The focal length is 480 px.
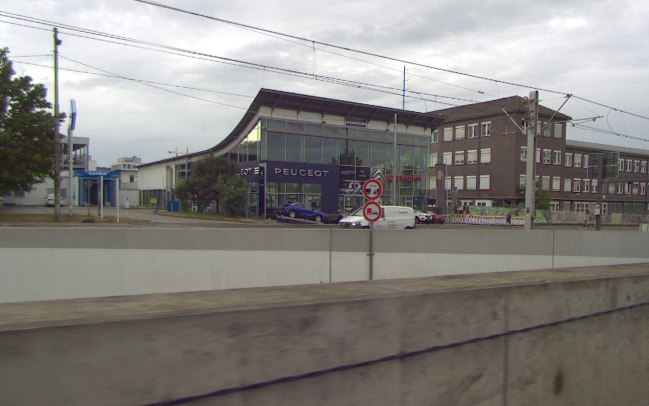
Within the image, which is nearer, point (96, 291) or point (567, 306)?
point (567, 306)

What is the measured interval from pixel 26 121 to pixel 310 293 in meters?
26.3

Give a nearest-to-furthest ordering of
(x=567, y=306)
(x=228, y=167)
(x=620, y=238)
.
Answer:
(x=567, y=306)
(x=620, y=238)
(x=228, y=167)

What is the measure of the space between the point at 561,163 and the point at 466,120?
55.0ft

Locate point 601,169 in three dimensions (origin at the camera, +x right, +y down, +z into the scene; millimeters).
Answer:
(30068, -3471, 54673)

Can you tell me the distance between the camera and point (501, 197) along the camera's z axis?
63184 mm

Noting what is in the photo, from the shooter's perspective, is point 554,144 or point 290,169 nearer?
point 290,169

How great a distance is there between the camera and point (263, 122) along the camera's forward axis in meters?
46.8

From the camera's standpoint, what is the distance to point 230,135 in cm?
5155

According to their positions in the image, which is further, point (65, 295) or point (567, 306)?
point (65, 295)

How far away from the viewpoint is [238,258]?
11.9 meters

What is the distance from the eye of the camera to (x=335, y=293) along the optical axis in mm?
13624

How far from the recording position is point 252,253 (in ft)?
39.8

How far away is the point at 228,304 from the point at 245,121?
127ft

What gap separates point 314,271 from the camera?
43.3 ft

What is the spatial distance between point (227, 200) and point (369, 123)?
2044cm

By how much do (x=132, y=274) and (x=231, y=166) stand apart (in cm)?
3474

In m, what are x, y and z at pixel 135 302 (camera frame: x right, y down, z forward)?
(-4.25, 2.14, 10.58)

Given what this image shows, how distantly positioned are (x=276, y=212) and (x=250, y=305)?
32517 mm

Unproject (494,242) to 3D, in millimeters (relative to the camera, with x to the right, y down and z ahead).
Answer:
(5935, 1344, 17329)

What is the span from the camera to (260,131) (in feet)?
153

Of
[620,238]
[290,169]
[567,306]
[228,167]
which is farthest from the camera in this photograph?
[290,169]

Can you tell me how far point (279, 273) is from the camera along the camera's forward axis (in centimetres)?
1261
